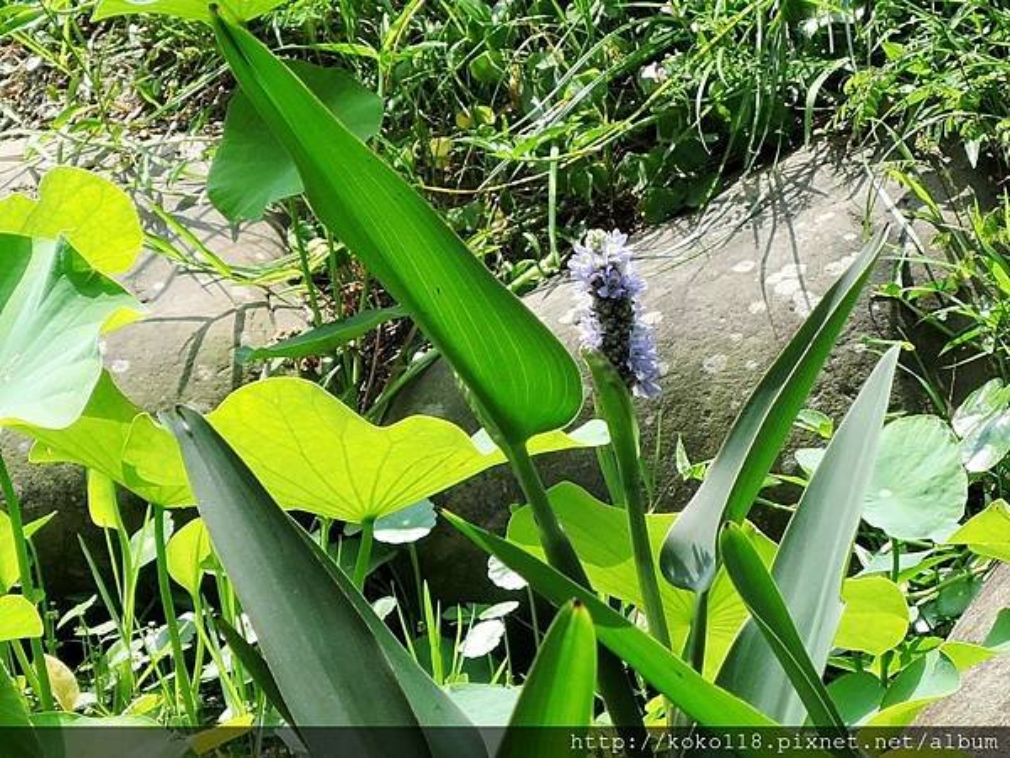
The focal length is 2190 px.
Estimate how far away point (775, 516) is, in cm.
94.9
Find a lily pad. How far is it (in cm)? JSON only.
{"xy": [265, 155], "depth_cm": 92.4}
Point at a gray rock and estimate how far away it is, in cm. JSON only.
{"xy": [702, 336], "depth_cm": 100.3}
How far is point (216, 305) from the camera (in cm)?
116.6
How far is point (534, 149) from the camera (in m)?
1.138
